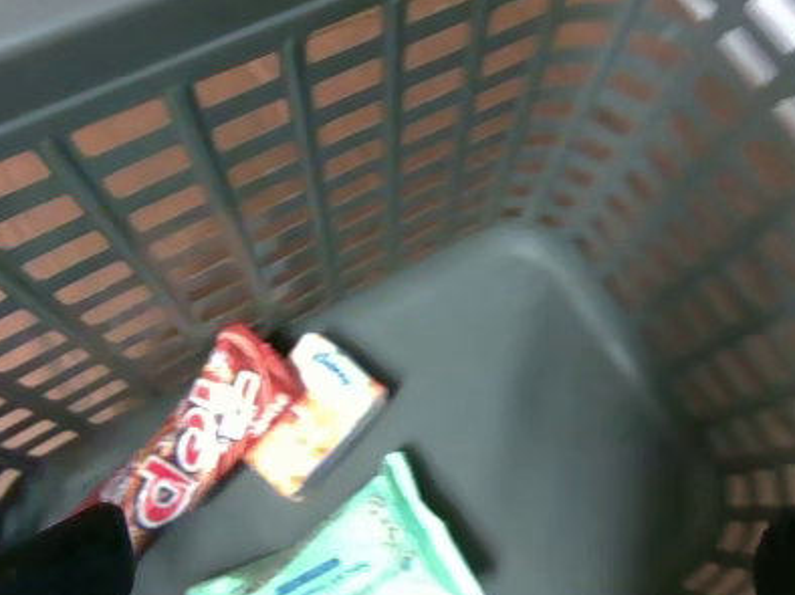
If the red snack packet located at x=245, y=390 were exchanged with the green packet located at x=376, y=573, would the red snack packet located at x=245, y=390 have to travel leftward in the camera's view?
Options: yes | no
no

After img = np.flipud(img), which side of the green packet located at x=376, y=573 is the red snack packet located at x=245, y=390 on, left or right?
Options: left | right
left

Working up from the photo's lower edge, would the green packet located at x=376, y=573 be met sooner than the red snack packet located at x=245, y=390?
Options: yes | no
yes

